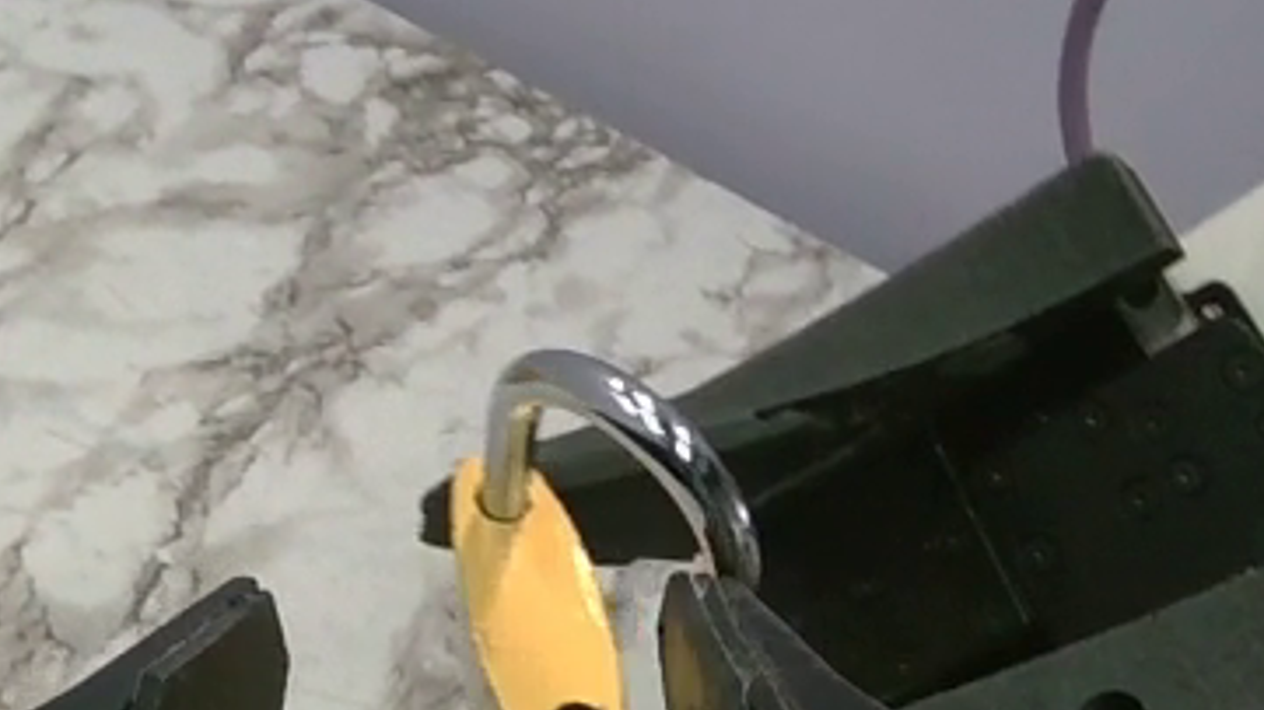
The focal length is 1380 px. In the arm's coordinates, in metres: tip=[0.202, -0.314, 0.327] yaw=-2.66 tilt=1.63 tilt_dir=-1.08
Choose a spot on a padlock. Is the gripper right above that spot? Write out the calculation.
Padlock: pixel (547, 627)
Going straight down, the gripper lands: below the picture
Gap right in the picture ≈ 0.013 m
Gap up in the picture ≈ 0.012 m
Picture right, in the arm's axes = (cos(yaw), sin(yaw)) = (cos(-2.66), sin(-2.66)) = (-0.886, -0.463)
Picture up, in the arm's axes = (-sin(yaw), cos(yaw)) = (0.463, -0.886)
Move = gap right × picture right + gap up × picture up = 0.013 × (-0.886, -0.463) + 0.012 × (0.463, -0.886) = (-0.006, -0.017) m
Goal = tip + move = (0.202, -0.314) + (-0.006, -0.017) = (0.196, -0.331) m
Distance to move = √((-0.006)² + (-0.017)²) = 0.018 m
Lined up (within 0.02 m)? 0.018 < 0.02, so yes
